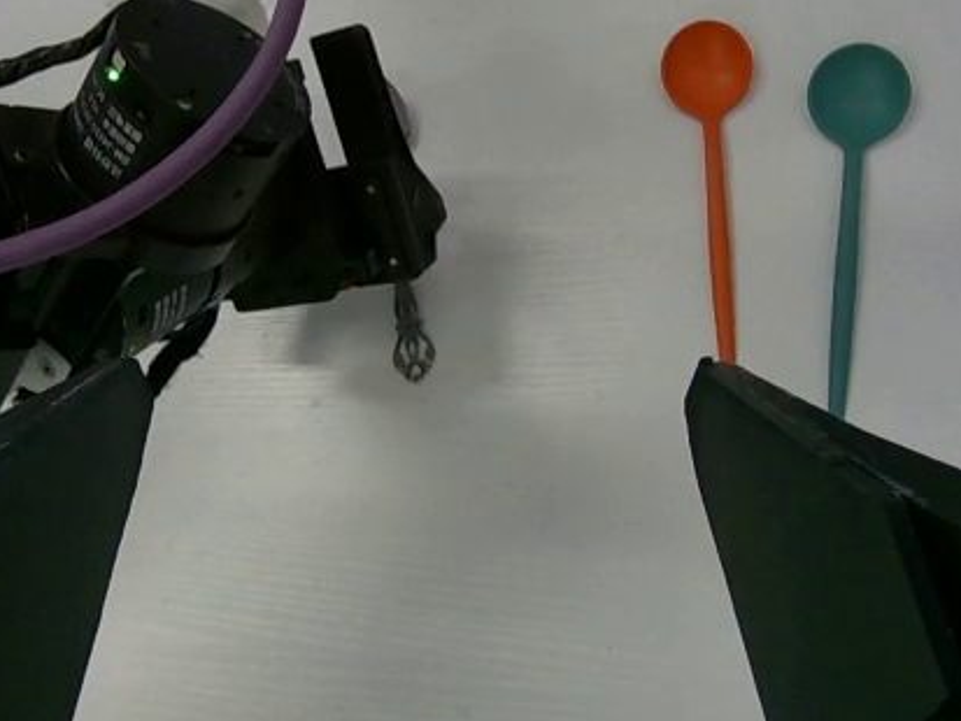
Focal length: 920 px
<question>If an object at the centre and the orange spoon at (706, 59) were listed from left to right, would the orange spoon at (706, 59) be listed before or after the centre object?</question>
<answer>after</answer>
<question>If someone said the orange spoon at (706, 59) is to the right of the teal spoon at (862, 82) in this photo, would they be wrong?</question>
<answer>yes</answer>
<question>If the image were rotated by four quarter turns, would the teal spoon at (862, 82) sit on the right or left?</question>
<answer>right</answer>
